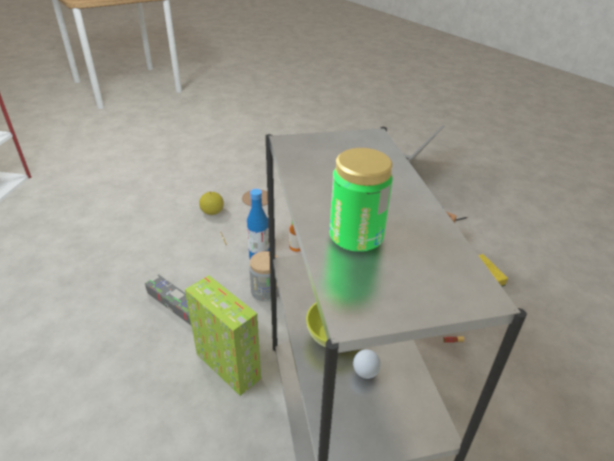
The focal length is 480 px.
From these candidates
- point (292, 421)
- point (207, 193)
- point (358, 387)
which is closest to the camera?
point (358, 387)

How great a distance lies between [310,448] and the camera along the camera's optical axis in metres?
0.951

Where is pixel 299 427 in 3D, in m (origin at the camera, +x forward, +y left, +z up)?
(0.984, 0.014, -0.401)

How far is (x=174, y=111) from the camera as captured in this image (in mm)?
2207

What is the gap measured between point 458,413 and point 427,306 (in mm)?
643

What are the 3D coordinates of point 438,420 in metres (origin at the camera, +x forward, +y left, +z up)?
(0.701, -0.194, -0.278)

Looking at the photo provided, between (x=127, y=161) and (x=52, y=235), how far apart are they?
465 mm

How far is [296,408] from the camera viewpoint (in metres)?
1.017

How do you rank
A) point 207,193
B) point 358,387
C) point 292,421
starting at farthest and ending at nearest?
point 207,193
point 292,421
point 358,387

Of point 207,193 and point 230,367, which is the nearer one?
point 230,367

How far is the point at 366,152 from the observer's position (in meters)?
0.542

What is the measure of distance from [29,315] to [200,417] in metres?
0.549

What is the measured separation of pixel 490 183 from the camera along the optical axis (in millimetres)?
1773

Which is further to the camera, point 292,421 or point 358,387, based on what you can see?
point 292,421

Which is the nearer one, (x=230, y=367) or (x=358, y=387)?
(x=358, y=387)

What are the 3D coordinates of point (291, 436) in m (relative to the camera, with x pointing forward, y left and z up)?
(0.980, 0.031, -0.416)

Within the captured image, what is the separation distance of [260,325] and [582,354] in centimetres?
80.0

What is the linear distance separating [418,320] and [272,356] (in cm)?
71.0

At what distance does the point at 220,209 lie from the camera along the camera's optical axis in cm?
155.3

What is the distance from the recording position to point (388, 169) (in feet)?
1.688

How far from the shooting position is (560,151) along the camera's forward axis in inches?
78.35

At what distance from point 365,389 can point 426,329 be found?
0.298 metres

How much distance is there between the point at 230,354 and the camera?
987mm
